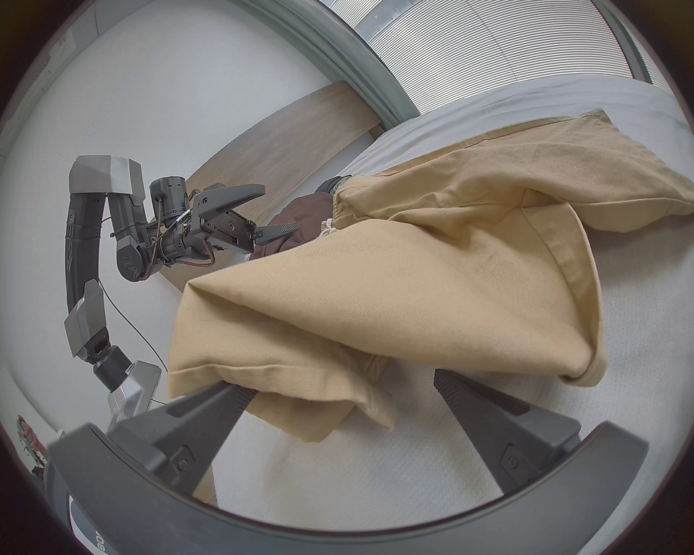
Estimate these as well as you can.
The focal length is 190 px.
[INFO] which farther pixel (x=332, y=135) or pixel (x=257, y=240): Pixel (x=332, y=135)
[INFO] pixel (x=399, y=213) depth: 14 centimeters
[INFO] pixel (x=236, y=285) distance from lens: 7 centimeters
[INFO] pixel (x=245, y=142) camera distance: 71 centimeters
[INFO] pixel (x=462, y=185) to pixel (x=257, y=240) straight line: 25 centimeters
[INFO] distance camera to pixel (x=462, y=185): 11 centimeters
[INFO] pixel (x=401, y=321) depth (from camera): 6 centimeters
